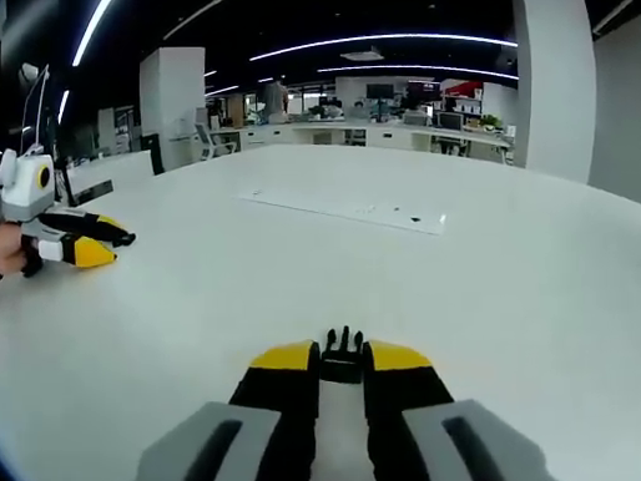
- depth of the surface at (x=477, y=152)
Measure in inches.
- 114.9 in
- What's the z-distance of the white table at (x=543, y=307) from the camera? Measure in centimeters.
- 12.0 cm
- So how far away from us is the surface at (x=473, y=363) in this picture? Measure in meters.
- 0.100 m
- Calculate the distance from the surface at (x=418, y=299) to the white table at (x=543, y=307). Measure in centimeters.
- 8.8 cm
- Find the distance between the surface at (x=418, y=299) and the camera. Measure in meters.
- 0.147 m
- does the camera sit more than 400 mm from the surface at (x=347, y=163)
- Yep
